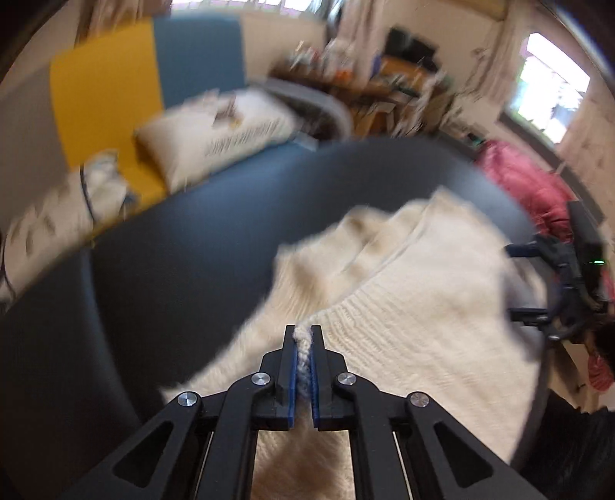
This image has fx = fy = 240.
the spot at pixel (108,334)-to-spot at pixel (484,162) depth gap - 75 centimeters.
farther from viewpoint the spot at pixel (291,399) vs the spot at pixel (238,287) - The spot at pixel (238,287).
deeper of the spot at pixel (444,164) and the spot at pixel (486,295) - The spot at pixel (444,164).
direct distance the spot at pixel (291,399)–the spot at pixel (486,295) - 23 centimeters.
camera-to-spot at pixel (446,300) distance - 17 centimeters.
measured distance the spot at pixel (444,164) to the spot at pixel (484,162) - 83 centimeters.
